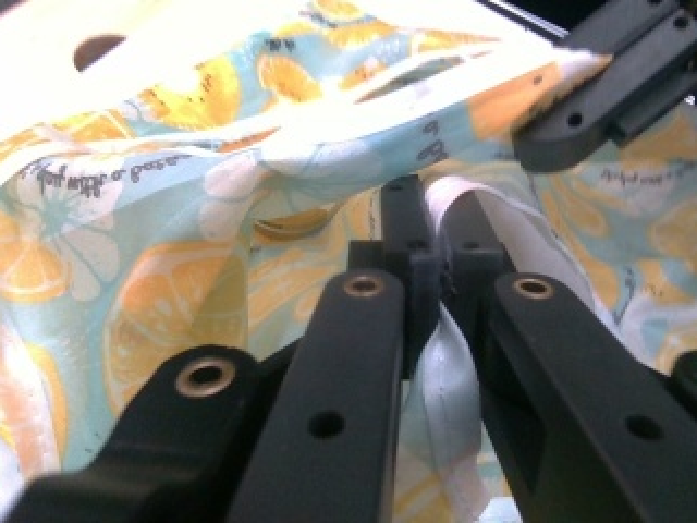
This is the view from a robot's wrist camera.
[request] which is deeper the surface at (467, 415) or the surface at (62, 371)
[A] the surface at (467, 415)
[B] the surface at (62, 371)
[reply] B
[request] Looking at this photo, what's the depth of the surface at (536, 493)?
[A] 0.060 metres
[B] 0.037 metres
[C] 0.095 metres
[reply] A
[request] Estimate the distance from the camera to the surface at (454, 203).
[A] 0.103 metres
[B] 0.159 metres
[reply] A
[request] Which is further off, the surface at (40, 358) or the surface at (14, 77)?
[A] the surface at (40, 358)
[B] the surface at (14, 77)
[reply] B
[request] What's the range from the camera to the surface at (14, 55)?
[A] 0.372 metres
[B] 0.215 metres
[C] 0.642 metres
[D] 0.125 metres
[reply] A
